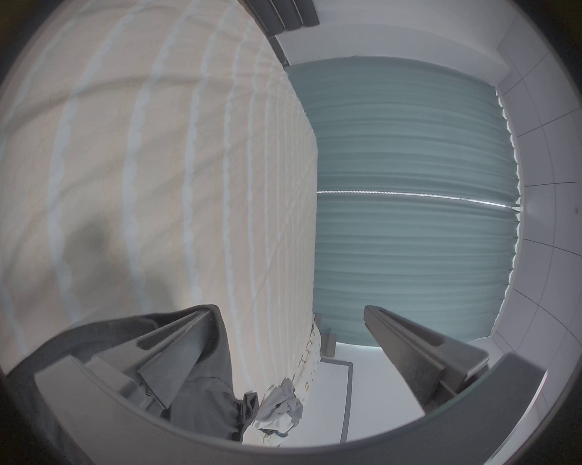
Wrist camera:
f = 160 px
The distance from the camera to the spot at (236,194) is 0.280 m.
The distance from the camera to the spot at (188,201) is 0.182 m.
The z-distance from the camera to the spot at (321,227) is 1.537 m.
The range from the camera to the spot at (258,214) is 0.364 m.
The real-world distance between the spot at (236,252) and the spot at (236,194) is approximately 0.110 m.
